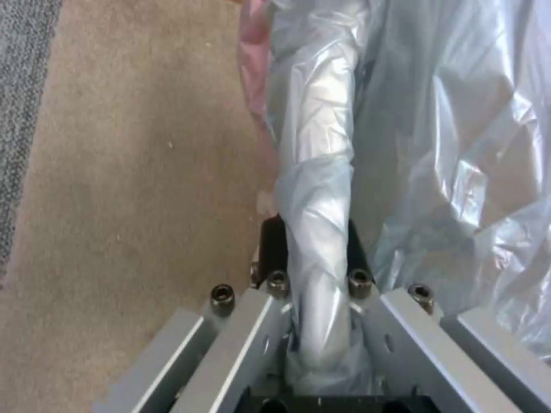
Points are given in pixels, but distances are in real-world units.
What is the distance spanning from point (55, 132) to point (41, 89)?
0.141 feet

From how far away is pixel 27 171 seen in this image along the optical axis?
0.29m

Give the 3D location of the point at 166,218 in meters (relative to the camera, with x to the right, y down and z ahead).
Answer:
(-0.117, 0.009, 0.299)

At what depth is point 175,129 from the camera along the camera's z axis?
12.99 inches

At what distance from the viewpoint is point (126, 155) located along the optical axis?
31.0 centimetres

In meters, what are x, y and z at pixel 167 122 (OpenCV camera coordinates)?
(-0.128, -0.074, 0.329)

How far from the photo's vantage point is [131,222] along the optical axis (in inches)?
11.44

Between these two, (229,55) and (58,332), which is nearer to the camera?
(58,332)

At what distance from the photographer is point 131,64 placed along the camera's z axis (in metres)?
0.34

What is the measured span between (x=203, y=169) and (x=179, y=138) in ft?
0.13

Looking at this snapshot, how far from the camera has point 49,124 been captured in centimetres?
30.2

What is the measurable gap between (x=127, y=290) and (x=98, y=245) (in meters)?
0.04

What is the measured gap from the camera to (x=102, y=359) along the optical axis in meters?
0.26

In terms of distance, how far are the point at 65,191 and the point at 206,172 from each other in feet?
0.47

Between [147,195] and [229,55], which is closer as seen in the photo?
[147,195]

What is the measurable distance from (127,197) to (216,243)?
0.331 feet

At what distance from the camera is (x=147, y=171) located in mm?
309

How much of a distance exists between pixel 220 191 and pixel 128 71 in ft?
0.51

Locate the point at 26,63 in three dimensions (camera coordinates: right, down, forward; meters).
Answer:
(-0.277, -0.119, 0.309)

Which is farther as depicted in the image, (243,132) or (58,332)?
(243,132)

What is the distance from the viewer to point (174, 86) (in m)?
0.34
